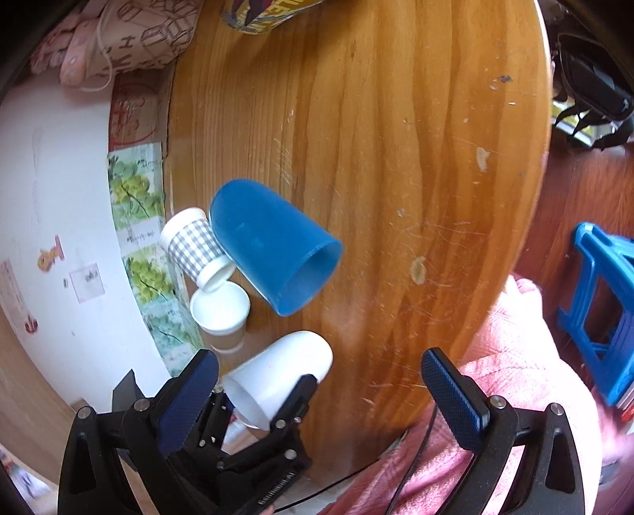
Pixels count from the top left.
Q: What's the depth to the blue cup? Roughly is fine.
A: 0.14m
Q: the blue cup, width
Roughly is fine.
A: 0.06m
